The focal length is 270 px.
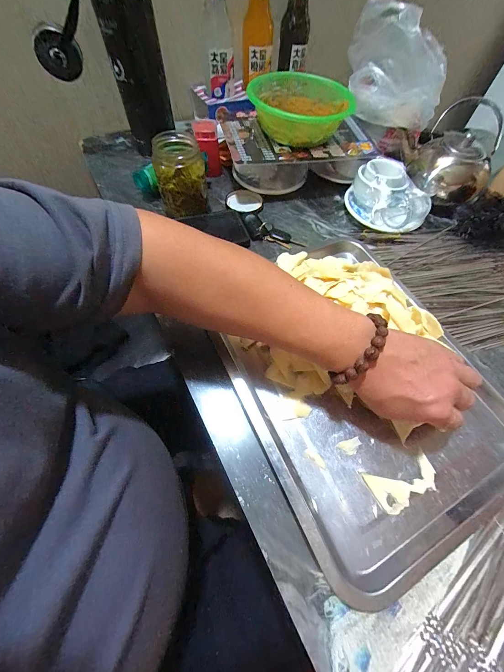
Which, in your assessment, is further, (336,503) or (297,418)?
(297,418)

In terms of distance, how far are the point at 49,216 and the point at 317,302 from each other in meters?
0.209

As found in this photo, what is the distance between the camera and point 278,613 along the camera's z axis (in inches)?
14.95

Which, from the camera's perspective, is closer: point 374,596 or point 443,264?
point 374,596

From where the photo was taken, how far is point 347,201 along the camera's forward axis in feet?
1.650

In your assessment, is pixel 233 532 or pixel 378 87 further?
pixel 378 87

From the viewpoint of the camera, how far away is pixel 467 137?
0.437 m

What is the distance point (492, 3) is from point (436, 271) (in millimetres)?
1189

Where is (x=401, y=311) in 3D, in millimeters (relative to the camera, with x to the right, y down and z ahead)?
(200, -32, 346)

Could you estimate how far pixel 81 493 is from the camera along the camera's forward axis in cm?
22.2

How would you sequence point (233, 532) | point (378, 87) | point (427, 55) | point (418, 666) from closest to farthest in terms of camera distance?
1. point (418, 666)
2. point (233, 532)
3. point (427, 55)
4. point (378, 87)

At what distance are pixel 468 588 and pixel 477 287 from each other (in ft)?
1.233

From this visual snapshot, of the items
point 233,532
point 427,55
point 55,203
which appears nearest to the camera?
point 55,203

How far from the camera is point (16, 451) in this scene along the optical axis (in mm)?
187

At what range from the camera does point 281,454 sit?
28.9 centimetres

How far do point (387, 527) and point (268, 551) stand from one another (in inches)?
4.65

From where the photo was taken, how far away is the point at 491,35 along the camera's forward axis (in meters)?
0.908

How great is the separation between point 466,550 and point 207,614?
334 millimetres

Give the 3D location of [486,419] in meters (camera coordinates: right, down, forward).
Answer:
(0.282, 0.100, 0.309)

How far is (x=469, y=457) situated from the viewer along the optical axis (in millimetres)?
290

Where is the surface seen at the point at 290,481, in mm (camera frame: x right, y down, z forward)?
(42, 148, 274)

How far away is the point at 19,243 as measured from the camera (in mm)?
180

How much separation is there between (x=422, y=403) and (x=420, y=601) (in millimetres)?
171
